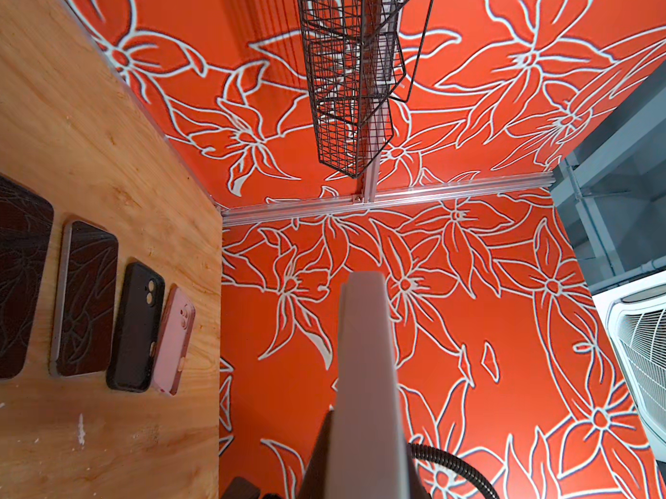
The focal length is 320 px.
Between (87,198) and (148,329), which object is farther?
(148,329)

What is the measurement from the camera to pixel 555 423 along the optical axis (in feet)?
2.343

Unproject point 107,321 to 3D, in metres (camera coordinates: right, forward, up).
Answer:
(-0.253, 0.385, -0.076)

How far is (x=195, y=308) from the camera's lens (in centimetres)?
60.9

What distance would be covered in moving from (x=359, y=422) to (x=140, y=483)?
0.501 m

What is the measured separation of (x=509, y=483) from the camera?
68.6cm

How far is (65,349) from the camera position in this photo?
329 millimetres

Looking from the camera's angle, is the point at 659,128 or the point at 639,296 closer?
the point at 639,296

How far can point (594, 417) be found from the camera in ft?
2.336

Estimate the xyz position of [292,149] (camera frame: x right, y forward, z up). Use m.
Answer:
(-0.085, 0.707, 0.204)

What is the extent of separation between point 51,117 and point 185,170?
0.305m

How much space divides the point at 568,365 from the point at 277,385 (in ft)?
2.296

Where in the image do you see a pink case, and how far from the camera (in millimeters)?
(176, 337), 544 millimeters

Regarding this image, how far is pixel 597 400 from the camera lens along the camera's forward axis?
72.3cm

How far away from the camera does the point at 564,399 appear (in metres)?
0.729

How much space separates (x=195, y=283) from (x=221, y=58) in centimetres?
37.7

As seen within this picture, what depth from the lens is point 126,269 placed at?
44.2 centimetres

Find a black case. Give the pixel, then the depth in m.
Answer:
(137, 327), 0.442 m

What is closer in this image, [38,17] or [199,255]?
[38,17]
